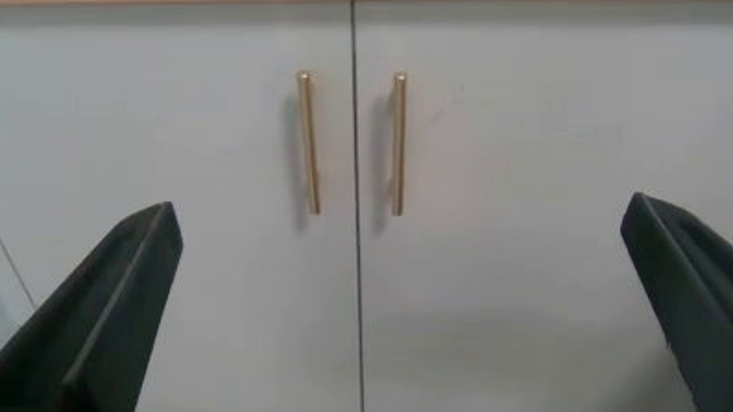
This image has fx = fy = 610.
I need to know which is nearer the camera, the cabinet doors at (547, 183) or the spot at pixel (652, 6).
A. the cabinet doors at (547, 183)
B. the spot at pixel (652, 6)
B. the spot at pixel (652, 6)
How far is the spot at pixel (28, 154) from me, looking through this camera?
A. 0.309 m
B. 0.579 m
B. 0.579 m
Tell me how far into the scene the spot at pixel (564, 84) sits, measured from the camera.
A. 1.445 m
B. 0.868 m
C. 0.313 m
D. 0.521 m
D. 0.521 m
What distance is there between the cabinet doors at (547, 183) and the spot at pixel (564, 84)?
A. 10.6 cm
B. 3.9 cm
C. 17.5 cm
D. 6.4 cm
A. 10.6 cm
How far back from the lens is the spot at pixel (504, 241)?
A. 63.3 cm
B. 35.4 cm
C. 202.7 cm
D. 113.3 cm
A. 63.3 cm
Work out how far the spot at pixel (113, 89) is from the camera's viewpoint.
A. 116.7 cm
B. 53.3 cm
B. 53.3 cm
